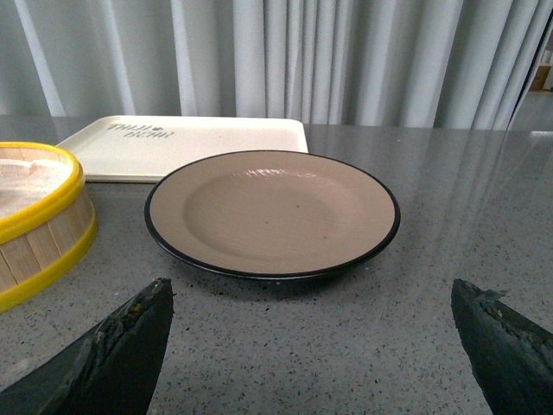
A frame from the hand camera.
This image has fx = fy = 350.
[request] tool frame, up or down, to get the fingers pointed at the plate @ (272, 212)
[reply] In the gripper's frame, pointing straight at the plate @ (272, 212) requires the gripper to move down.
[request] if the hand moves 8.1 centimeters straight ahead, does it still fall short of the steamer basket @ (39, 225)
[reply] Yes.
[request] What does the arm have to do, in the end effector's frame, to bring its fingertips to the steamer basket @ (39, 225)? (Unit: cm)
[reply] Shift 18.8 centimeters to the left, 6.8 centimeters down and 14.2 centimeters forward.
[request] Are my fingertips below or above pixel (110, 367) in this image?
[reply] The fingertips appear above pixel (110, 367) in the image.
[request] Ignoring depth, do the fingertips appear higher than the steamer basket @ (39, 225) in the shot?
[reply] No.
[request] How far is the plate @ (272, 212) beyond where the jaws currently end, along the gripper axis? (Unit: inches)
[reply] Approx. 8.6 inches.
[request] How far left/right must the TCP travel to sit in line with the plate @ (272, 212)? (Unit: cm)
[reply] Just about 1.3 centimeters to the left.
